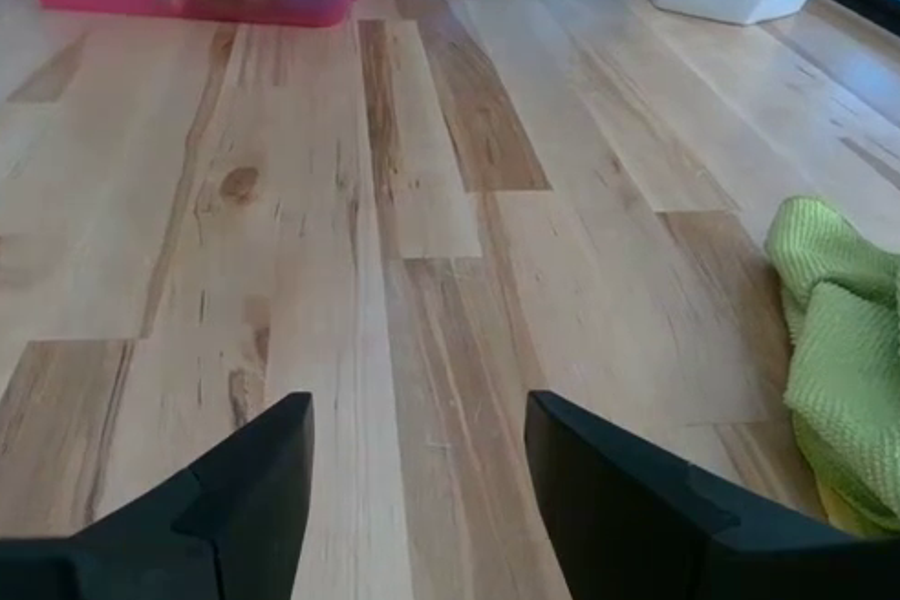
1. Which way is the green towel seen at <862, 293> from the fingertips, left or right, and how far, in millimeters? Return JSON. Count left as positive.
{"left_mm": -164}
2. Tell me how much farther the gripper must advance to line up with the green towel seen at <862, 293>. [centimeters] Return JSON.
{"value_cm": 10.1}
